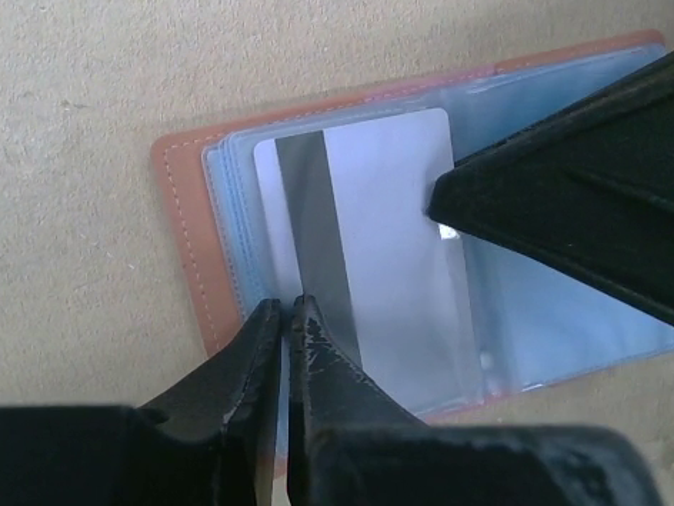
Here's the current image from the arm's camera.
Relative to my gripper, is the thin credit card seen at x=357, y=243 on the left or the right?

Hmm, right.

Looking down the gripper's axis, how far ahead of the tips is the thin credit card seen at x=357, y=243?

About 0.6 inches along the axis.

